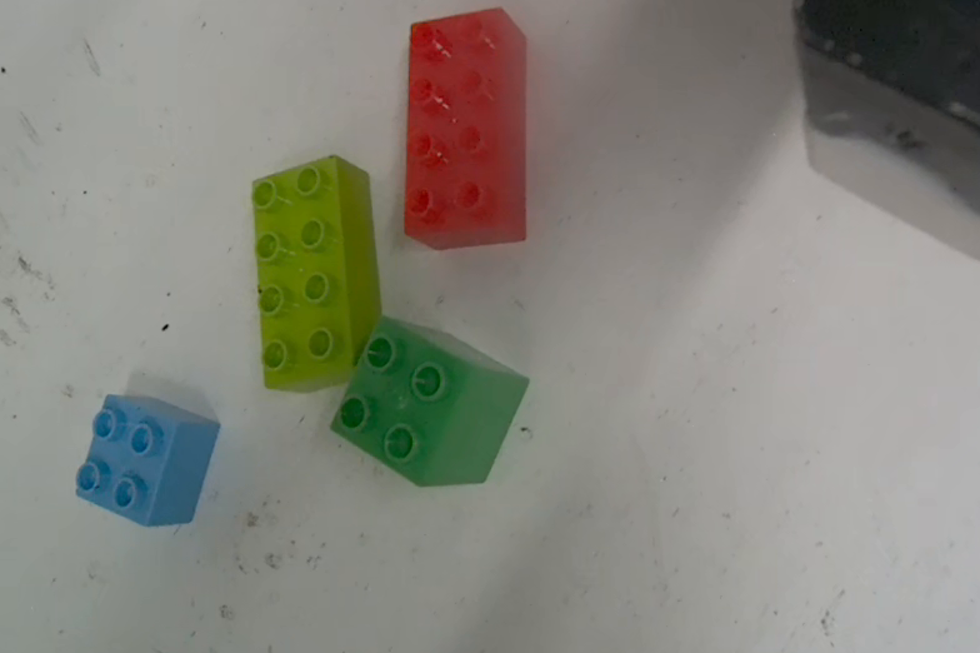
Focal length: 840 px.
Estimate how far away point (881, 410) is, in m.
0.218
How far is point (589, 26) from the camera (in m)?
0.264
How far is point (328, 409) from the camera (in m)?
0.269
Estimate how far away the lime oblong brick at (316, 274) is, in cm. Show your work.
True size ≈ 6.5 cm
Edges: (309, 163), (324, 386)
Size in pixels = √((324 - 309)² + (386 - 163)²) = 224 px
Distance from the camera = focal length × true size / size in pixels = 840 × 6.5 / 224 = 24.4 cm
